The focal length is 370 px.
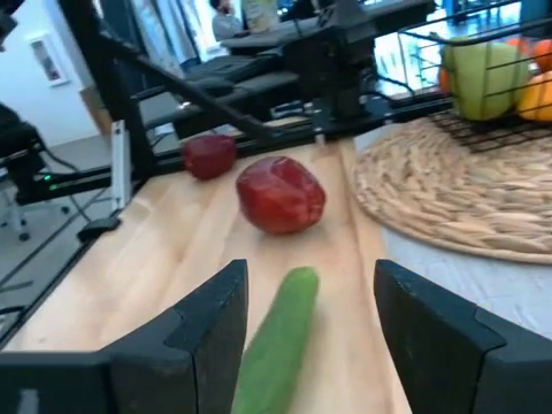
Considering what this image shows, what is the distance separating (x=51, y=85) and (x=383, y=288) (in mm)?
6229

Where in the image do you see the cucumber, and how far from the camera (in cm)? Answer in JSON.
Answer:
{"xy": [275, 337], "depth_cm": 23.0}

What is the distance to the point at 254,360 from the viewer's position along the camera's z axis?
218 mm

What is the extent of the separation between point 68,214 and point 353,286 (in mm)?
3418

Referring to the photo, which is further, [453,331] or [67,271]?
[67,271]

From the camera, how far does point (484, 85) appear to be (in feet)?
1.189

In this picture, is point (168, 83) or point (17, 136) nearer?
point (168, 83)

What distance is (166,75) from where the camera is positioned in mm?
575

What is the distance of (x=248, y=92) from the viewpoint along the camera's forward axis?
0.797m

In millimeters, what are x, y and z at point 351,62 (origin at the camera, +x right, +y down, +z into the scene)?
(108, -207, 534)

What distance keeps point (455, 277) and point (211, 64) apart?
1001 millimetres

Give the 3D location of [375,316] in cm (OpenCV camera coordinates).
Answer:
(7.0, 7.8, 26.2)

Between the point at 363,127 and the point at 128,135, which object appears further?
the point at 128,135

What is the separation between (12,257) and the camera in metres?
2.678

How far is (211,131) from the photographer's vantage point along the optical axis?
2.663 ft

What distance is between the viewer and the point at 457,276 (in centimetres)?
27.5

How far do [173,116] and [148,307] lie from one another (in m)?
0.529

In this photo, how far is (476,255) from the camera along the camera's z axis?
287 millimetres
